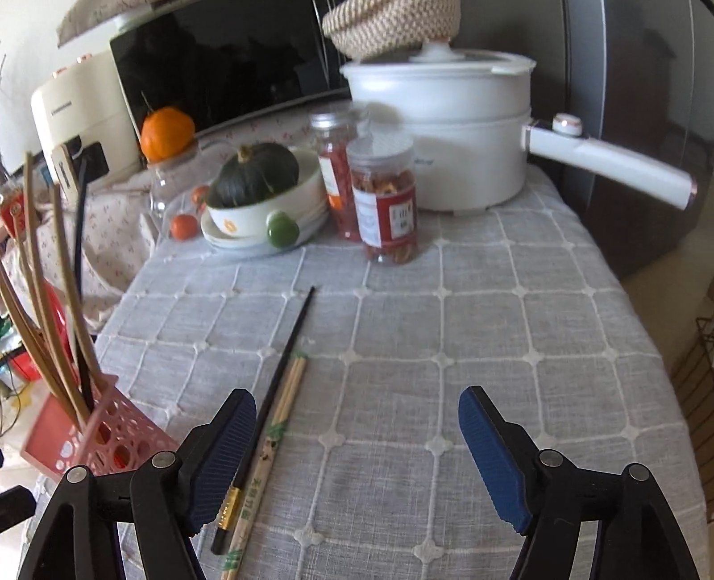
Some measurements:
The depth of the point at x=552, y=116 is 39 centimeters.
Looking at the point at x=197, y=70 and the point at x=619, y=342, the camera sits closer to the point at x=619, y=342.
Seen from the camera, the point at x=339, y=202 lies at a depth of 33 centimeters.
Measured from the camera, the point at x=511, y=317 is 26 centimeters away.
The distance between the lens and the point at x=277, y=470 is 20 centimeters.
